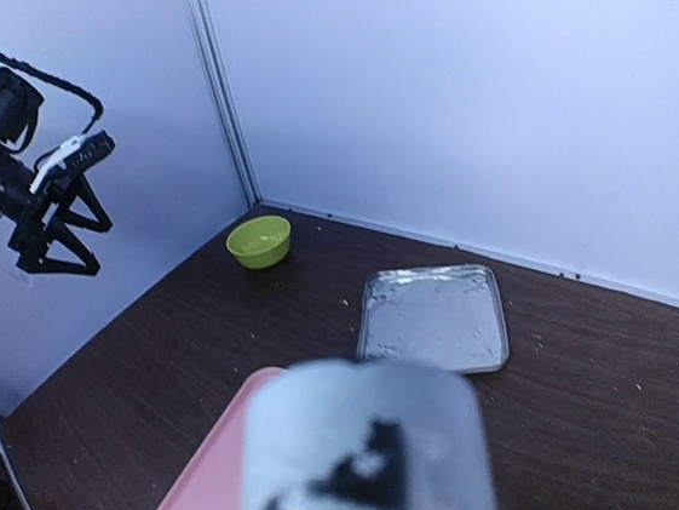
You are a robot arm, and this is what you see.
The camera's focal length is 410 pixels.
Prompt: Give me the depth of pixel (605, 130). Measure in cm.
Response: 42.2

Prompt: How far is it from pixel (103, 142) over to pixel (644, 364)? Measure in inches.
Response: 25.7

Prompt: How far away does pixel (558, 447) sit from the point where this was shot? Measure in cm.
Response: 34.8

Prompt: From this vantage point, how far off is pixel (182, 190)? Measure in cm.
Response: 79.0

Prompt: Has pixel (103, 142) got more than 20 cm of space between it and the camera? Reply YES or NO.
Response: YES

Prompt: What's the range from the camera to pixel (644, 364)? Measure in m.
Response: 0.391

